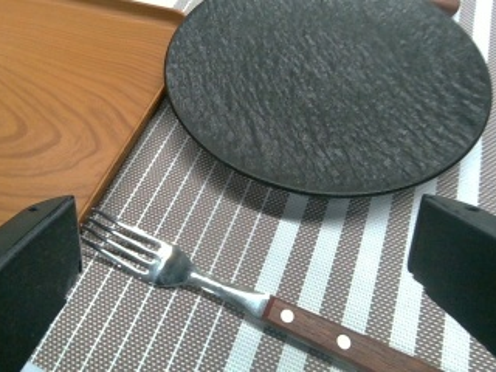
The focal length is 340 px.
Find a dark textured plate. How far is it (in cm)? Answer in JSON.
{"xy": [329, 90], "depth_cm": 22.5}
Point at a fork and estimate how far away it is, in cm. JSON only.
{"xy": [144, 256], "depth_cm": 18.7}
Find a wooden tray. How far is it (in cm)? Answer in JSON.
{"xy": [24, 81], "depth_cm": 25.5}
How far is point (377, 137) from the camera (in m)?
0.20
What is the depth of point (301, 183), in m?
0.18
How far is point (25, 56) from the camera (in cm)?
27.0
